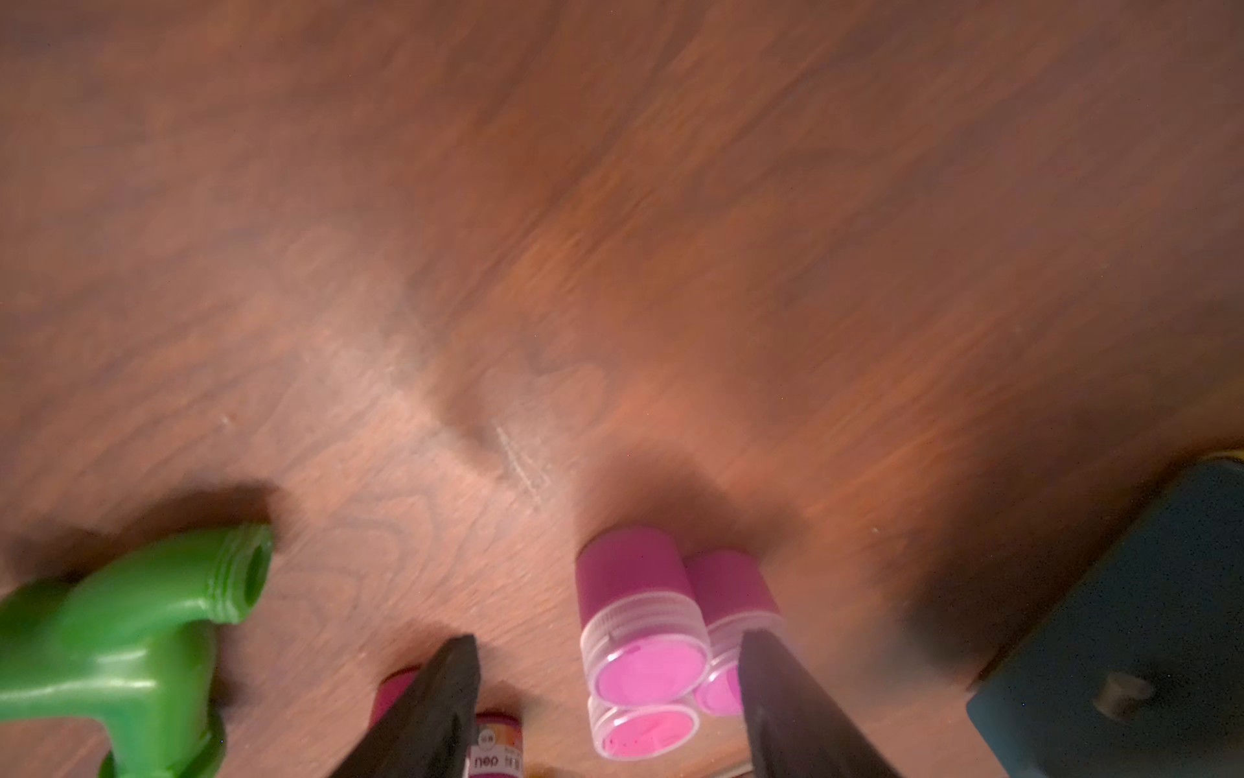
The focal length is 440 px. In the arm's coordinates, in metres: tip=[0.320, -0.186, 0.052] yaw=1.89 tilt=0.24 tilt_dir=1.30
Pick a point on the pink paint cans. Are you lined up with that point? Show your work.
Pink paint cans: pixel (639, 620)
Going straight down, the gripper lands at: (588, 515)
Gap right in the image ≈ 0.009 m
Gap up in the image ≈ -0.007 m
Image right, in the arm's axes = (cos(yaw), sin(yaw)) = (cos(1.89), sin(1.89)) = (-0.314, 0.949)
Image up, in the arm's axes = (-sin(yaw), cos(yaw)) = (-0.949, -0.314)
Move = gap right × image right + gap up × image up = 0.009 × (-0.314, 0.949) + (-0.007) × (-0.949, -0.314) = (0.004, 0.011) m
Target = tip + move = (0.320, -0.186) + (0.004, 0.011) = (0.324, -0.175) m
Distance to move = √(0.004² + 0.011²) = 0.012 m
Lined up (within 0.02 m)? 0.012 < 0.02, so yes
